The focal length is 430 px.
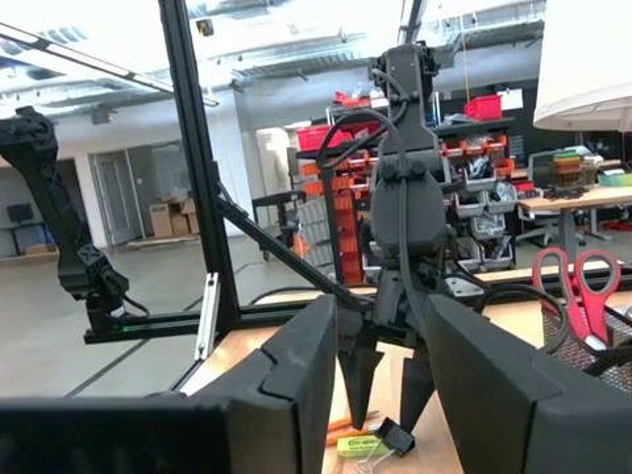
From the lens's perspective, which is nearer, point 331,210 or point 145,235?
point 331,210

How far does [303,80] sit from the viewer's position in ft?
17.337

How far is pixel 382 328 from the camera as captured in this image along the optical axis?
38.2 centimetres

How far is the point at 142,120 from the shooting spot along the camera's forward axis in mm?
5404

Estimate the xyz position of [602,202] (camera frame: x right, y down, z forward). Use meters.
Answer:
(1.479, -0.180, 2.091)

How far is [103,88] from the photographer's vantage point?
5.284 m

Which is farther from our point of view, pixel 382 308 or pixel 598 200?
pixel 598 200

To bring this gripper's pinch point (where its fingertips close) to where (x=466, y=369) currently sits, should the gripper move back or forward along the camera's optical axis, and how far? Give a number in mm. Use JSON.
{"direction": "back", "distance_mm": 33}

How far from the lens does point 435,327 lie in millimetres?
93

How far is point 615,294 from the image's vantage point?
0.635 meters

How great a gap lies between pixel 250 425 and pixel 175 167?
5769mm

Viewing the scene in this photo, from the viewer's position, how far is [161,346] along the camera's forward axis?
2.990 metres

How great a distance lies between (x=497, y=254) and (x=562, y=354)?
2.012 meters

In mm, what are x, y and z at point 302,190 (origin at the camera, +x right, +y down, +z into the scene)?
(-89, -317, 2894)

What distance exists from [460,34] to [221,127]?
2.984m

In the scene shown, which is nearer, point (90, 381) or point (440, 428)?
point (440, 428)

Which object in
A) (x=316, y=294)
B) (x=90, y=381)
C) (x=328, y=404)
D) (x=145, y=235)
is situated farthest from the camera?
(x=145, y=235)

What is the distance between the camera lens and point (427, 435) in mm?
392

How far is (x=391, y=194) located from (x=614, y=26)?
26.6cm

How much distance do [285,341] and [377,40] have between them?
17.757 ft

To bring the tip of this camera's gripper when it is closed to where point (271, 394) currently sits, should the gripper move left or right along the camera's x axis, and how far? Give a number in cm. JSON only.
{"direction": "left", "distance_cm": 2.3}

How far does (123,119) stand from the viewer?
17.736 feet

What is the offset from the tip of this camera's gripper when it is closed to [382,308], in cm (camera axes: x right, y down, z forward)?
(4.5, 4.7, 28.0)

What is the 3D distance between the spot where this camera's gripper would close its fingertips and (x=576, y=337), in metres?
0.305

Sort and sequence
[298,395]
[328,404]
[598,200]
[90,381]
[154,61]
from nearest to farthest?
[298,395]
[328,404]
[598,200]
[90,381]
[154,61]

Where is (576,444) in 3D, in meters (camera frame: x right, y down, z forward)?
(0.029, 0.023, 0.046)

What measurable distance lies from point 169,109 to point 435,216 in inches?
221.17
